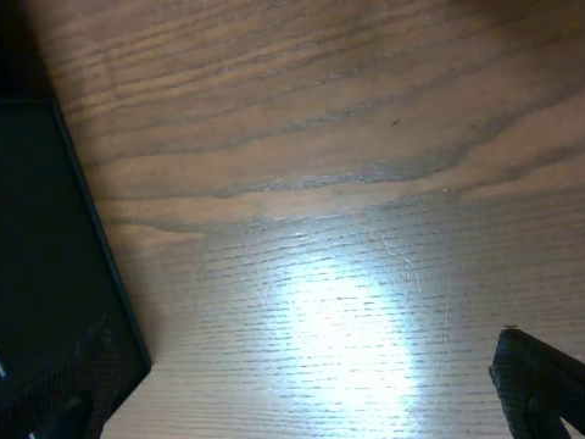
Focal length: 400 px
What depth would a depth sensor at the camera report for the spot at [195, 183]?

about 8.7 inches

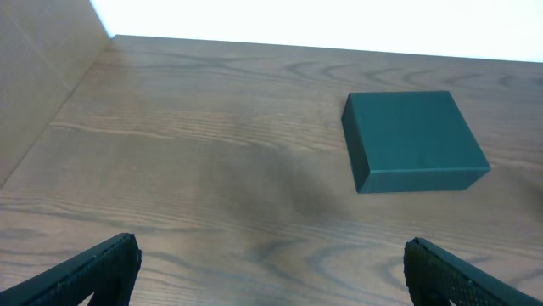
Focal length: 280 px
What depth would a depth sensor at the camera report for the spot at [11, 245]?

about 17.9 inches

